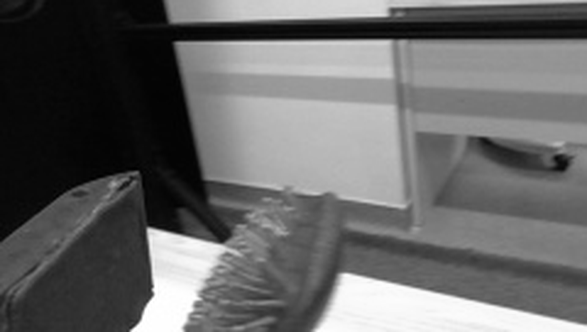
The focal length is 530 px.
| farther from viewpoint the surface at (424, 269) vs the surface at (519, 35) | The surface at (424, 269). |
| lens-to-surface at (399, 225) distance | 1.6 meters. |
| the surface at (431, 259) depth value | 1.5 meters. |
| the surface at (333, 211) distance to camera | 0.2 meters. |
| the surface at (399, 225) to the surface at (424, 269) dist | 0.2 meters. |
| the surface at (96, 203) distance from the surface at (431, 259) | 1.5 meters. |
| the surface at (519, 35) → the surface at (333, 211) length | 0.8 meters. |
